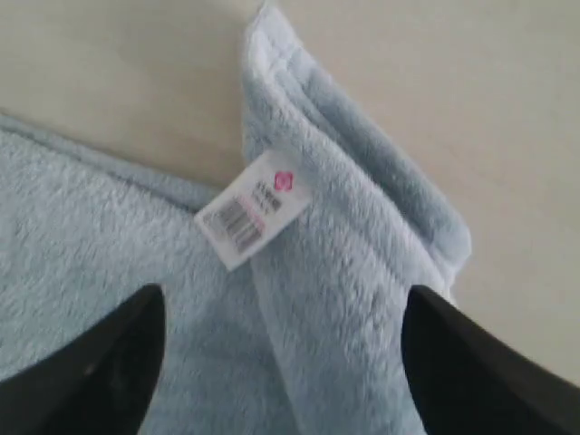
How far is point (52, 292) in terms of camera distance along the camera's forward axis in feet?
0.803

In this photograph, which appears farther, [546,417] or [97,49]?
[97,49]

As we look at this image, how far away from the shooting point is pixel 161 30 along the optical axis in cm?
23.1

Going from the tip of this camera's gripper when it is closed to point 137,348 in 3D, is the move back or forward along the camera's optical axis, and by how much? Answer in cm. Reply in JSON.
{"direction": "back", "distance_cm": 2.2}

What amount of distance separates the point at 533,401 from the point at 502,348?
19mm

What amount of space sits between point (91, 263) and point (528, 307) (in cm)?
22.4

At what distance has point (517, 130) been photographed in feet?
0.710

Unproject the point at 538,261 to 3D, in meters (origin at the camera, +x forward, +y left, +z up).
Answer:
(0.219, -0.121, -0.031)

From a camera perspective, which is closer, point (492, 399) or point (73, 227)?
point (492, 399)

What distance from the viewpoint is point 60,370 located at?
0.251ft

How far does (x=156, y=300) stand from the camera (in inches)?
4.27

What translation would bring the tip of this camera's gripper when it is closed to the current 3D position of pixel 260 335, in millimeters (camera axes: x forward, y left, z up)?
(112, 14, -39)

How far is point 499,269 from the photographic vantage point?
0.221 metres

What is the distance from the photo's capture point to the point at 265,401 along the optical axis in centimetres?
23.5

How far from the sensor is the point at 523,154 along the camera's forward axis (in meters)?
0.217

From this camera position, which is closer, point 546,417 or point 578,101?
point 546,417

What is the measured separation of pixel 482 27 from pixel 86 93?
20.2 centimetres

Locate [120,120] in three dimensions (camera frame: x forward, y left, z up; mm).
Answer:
(236, 88, 41)

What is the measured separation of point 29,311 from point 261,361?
0.131 meters

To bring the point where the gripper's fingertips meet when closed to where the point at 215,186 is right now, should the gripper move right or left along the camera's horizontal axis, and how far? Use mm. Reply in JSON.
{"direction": "left", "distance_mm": 38}

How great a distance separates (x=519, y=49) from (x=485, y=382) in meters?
0.187

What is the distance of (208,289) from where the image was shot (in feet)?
0.771

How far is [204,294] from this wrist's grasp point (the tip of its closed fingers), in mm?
125

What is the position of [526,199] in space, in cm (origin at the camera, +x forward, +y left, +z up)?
(21.8, -11.5, -0.1)

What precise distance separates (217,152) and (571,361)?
0.203 metres
